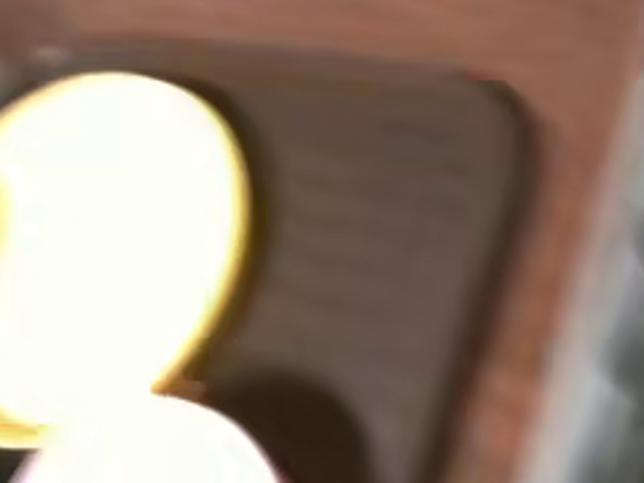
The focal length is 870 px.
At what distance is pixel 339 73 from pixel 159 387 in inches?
6.55

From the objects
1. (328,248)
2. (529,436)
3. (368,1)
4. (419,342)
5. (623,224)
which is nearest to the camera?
(623,224)

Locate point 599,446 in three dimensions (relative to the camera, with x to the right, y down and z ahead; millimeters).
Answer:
(80, 59, 239)

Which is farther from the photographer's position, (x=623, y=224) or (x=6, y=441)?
(x=6, y=441)

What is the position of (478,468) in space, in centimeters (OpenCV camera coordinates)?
(5.9, 8.5, 31.8)

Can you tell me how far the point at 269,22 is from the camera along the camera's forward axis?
18.03 inches

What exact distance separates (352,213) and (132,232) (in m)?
0.11

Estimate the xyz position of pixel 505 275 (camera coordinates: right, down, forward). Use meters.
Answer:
(0.074, 0.013, 0.344)

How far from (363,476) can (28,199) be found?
0.24 metres

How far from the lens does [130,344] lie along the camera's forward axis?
405mm

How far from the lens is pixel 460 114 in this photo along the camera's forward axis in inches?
15.09

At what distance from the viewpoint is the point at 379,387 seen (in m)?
0.35

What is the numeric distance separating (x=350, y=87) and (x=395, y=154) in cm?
4.6

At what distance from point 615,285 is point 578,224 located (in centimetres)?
11.6

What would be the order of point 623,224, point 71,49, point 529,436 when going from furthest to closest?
point 71,49
point 529,436
point 623,224

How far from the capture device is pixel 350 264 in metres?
0.38

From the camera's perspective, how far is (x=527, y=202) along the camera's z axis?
354 millimetres

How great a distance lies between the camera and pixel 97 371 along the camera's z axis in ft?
1.34

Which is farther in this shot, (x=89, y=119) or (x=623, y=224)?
(x=89, y=119)

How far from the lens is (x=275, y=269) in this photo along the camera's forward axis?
394 mm

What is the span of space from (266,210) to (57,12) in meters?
0.21

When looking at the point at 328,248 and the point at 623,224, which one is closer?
the point at 623,224

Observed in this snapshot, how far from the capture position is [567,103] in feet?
1.20
